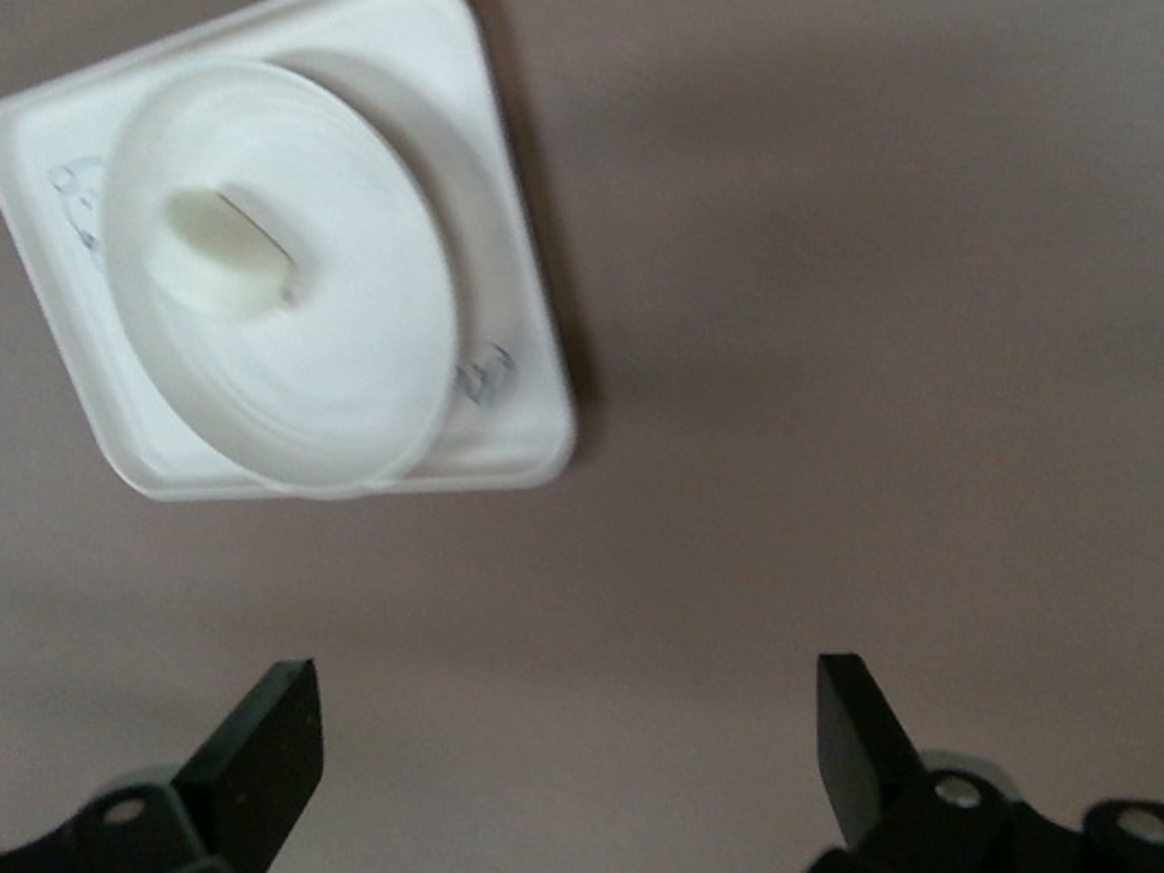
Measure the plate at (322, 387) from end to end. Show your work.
Real span ~ 21.1 cm
Opposite edges: (177, 72), (382, 480)
Span in pixels = sqrt((382 - 177)**2 + (480 - 72)**2) = 457 px
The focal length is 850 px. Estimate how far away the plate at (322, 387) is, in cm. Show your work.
Depth = focal length * real span / span in pixels = 850 * 21.1 / 457 = 39.2 cm
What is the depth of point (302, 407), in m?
0.429
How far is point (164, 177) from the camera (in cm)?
41.1
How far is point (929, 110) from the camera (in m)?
0.279
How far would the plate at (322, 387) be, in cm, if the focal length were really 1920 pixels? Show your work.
Depth = focal length * real span / span in pixels = 1920 * 21.1 / 457 = 88.6 cm
